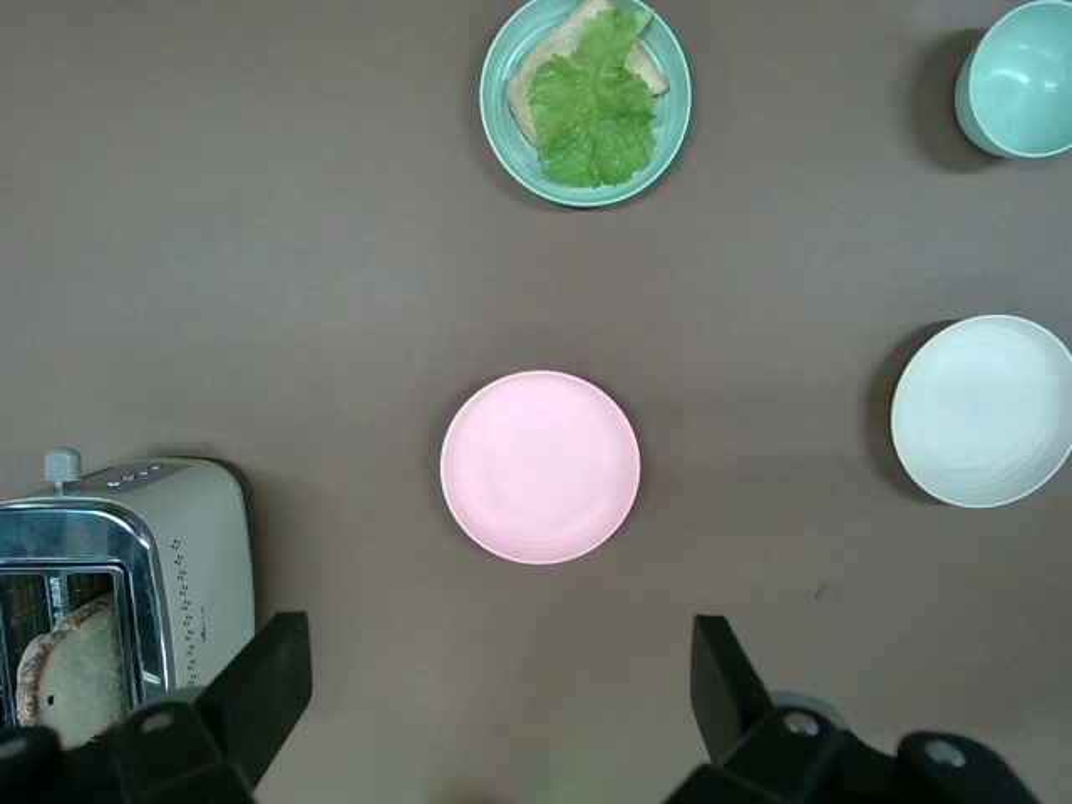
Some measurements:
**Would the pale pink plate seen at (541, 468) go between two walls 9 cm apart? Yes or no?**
no

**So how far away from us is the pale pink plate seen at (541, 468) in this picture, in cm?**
Estimated at 66.9 cm.

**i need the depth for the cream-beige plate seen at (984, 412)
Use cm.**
The cream-beige plate seen at (984, 412) sits about 66.0 cm away.

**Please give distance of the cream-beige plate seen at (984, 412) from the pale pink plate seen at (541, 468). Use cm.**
They're about 45.7 cm apart.

